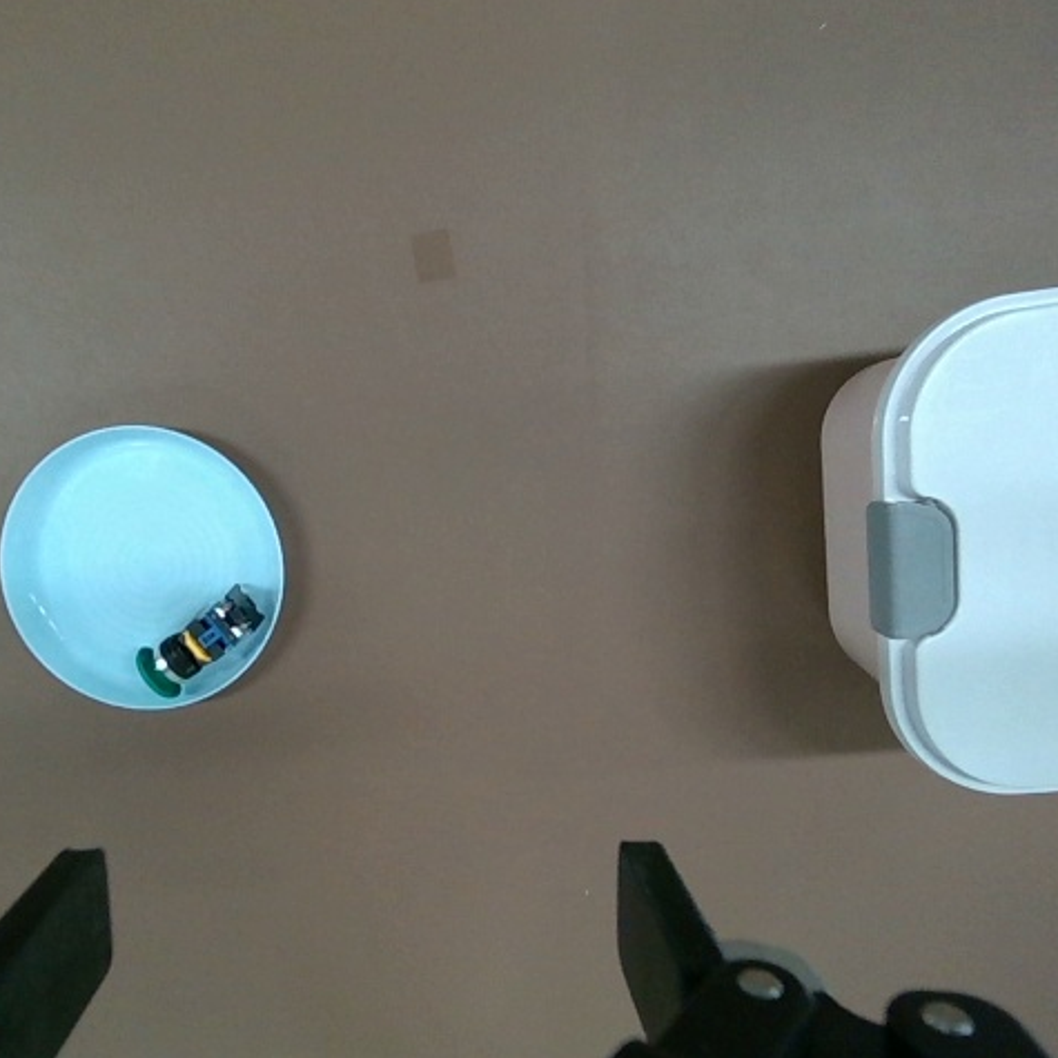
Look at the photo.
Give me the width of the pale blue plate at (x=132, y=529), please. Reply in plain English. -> That'd be about 18 cm.
